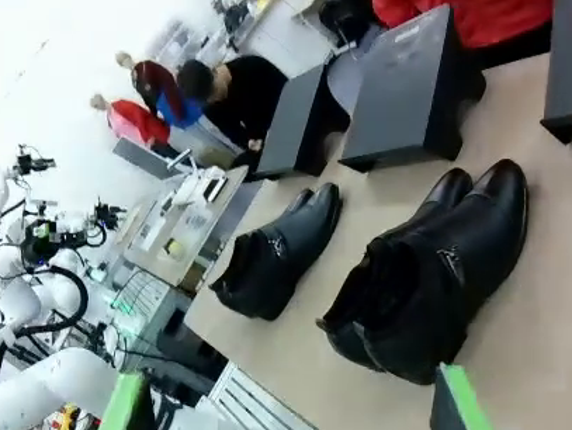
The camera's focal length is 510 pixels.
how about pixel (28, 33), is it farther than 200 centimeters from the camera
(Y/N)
Y
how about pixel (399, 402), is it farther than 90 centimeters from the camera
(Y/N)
N
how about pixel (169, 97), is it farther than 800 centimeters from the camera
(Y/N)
N
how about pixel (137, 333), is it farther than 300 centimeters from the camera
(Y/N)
N
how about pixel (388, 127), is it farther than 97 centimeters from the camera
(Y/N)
N
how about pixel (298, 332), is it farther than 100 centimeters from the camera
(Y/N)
N
